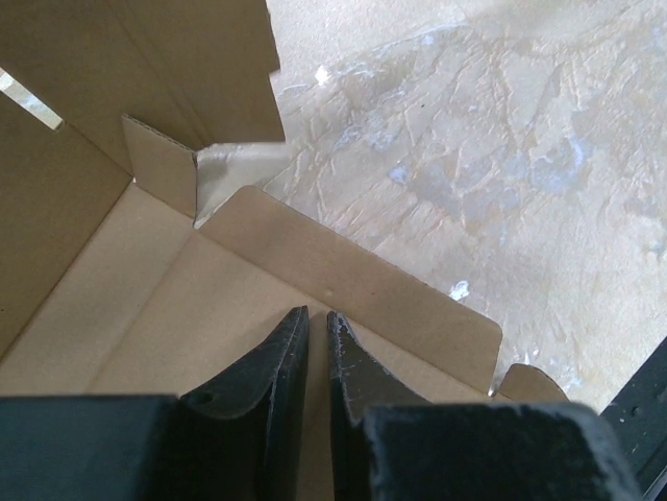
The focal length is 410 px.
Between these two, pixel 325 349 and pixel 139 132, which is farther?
pixel 325 349

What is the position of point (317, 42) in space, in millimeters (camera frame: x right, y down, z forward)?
(-10, -94, 180)

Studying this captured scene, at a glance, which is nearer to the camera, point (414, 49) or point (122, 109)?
point (122, 109)

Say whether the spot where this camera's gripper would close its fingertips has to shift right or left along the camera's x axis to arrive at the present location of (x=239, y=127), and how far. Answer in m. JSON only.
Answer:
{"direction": "left", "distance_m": 0.023}

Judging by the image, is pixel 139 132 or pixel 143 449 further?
pixel 139 132

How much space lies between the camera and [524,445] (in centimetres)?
3.1

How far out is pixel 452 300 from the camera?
15.8 cm

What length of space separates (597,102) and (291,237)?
0.505ft

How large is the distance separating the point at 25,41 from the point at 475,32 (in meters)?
0.174

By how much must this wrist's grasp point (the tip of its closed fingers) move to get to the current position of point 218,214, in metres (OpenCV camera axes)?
(-0.039, -0.040, 0.009)

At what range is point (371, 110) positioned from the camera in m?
0.175

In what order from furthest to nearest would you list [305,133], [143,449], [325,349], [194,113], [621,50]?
[621,50]
[305,133]
[325,349]
[194,113]
[143,449]

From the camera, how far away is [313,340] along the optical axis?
0.493 feet

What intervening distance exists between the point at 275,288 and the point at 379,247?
4.4cm

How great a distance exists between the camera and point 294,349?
0.353 feet

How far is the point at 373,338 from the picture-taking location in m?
0.152

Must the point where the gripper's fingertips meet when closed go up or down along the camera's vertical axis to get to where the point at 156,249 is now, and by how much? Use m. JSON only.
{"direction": "up", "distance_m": 0.026}

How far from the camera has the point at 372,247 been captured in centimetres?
16.2

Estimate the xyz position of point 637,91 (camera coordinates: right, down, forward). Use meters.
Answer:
(0.139, -0.076, 0.188)

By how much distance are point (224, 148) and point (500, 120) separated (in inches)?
4.74

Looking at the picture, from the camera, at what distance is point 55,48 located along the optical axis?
10.6 cm

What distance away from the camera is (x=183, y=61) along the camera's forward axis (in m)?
0.105

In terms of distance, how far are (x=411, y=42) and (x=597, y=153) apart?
0.320ft

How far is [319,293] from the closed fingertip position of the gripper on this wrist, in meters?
0.011

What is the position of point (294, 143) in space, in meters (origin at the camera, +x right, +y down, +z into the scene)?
(-0.019, -0.046, 0.169)

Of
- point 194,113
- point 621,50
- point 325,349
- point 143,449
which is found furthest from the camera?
point 621,50

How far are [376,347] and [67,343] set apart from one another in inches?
4.37
